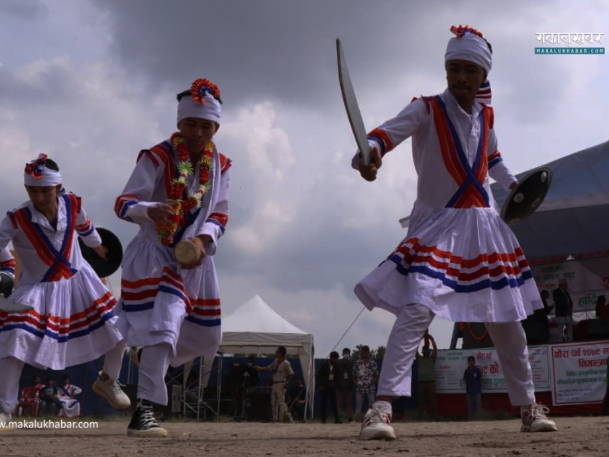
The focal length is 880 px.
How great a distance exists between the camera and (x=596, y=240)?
18.7 metres

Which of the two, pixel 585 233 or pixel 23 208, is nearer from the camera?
pixel 23 208

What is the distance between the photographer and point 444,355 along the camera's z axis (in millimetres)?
17130

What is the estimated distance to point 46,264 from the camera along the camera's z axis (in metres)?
7.05

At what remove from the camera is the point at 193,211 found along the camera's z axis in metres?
5.97

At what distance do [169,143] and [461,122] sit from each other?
2.00 meters

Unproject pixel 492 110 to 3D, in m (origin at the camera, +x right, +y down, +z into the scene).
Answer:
(1.23, -0.77, 5.74)

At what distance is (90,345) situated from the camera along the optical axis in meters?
6.96

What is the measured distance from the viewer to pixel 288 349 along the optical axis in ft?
71.1

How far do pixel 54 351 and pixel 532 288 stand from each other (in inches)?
143

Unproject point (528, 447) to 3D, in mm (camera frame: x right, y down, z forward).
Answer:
(1074, 1051, 4217)

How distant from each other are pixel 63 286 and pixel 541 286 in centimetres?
1493

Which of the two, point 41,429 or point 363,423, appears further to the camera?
point 41,429

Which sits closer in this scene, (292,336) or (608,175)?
(608,175)

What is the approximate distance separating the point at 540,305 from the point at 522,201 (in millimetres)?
682

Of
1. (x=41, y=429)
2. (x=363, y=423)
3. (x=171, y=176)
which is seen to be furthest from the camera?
(x=41, y=429)

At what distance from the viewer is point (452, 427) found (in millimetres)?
7399

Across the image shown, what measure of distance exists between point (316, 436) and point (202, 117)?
89.2 inches

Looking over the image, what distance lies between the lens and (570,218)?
1831cm

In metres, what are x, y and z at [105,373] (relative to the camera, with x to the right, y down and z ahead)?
(-1.60, 1.16, 7.00)

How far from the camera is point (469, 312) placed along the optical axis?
200 inches

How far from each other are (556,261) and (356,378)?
5.46 metres

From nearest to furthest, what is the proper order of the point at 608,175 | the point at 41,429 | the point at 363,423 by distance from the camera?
the point at 363,423 < the point at 41,429 < the point at 608,175
